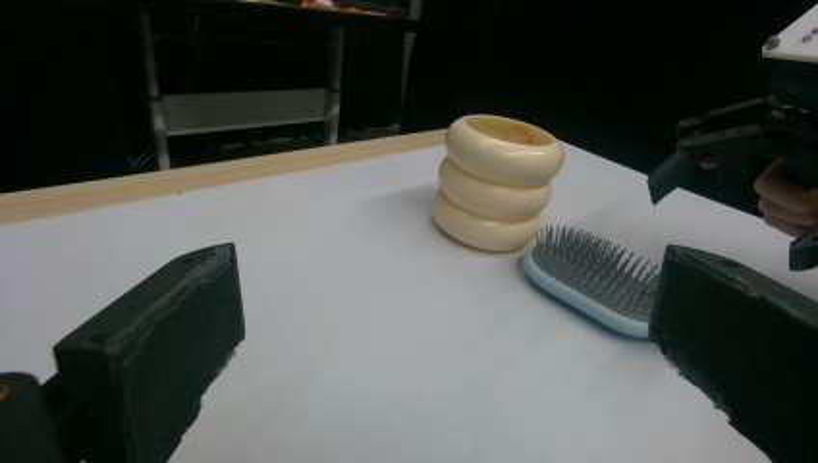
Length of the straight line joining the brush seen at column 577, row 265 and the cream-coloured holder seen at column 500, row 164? 10.0 centimeters
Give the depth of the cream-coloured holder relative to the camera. 32.8 centimeters
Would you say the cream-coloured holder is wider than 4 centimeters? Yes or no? yes
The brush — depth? 32.9 centimeters
